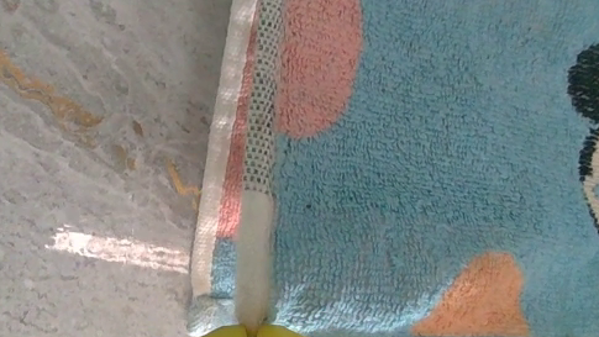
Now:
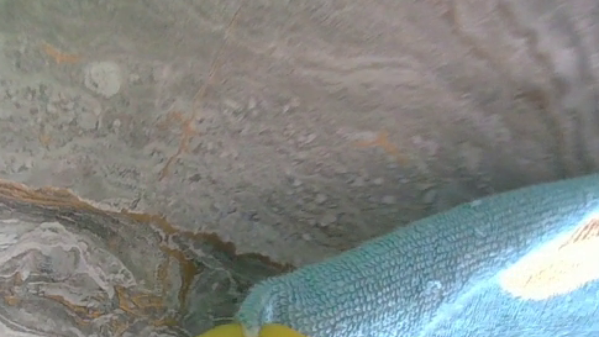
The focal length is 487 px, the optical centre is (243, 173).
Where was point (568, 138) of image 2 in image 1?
out of view
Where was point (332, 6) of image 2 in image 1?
out of view
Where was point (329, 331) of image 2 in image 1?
moved
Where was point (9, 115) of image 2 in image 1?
out of view
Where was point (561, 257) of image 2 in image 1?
out of view
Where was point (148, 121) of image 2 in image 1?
out of view
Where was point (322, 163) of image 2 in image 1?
out of view
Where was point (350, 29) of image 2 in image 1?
out of view
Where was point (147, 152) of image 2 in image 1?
out of view
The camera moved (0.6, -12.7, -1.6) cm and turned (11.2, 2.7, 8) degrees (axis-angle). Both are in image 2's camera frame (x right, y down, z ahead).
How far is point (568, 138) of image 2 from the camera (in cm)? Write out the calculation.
Same point in image 1: out of view, so can't triangulate
Estimated depth ≈ 18.0 cm
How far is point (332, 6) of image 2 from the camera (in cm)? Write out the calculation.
Same point in image 1: out of view, so can't triangulate
Estimated depth ≈ 15.5 cm
